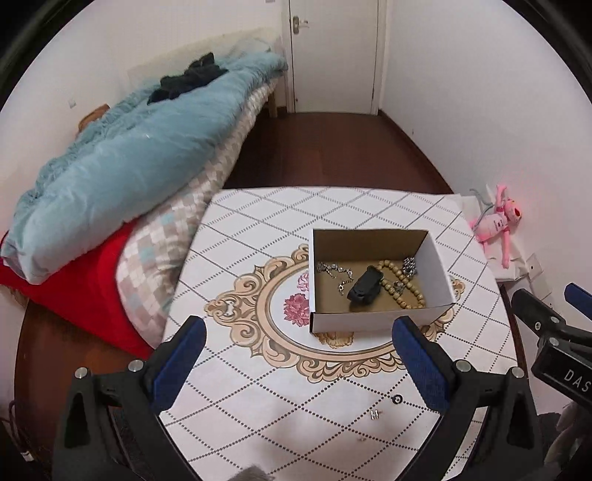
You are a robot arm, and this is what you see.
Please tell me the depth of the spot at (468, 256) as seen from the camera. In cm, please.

I'd estimate 34 centimeters.

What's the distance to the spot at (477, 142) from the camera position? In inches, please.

Somewhere near 29 inches.

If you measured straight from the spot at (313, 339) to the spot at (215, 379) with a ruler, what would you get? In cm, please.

About 14 centimeters apart.

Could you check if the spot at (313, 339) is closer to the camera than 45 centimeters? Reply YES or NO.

YES

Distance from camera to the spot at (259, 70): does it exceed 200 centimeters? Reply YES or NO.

NO

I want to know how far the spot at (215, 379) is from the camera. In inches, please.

The spot at (215, 379) sits about 10 inches away.

